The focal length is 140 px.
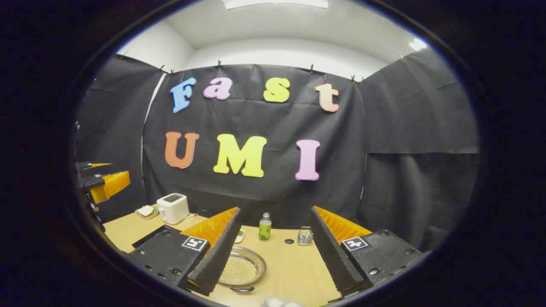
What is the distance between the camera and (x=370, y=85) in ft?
2.606

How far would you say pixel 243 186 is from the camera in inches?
35.72

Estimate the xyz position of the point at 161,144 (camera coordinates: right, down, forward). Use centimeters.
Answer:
(-95.1, -12.1, 86.5)

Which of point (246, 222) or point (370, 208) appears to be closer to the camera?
point (370, 208)

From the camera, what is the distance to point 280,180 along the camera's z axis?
910mm

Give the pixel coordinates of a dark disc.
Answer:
(289, 241)

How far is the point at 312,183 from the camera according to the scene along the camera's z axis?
35.47 inches

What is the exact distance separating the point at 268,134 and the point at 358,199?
0.857 metres

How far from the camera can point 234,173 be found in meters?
0.912

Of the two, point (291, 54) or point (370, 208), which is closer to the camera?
point (370, 208)

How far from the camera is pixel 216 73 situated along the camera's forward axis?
0.935 m

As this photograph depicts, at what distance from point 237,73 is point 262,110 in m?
0.502

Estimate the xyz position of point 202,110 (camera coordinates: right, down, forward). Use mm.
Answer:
(-564, -416, 911)

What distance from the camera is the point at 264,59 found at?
988 mm

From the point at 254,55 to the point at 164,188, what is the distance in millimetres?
1623

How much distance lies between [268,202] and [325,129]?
27.93 inches

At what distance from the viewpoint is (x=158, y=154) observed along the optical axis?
854 millimetres

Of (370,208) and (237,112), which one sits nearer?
(370,208)
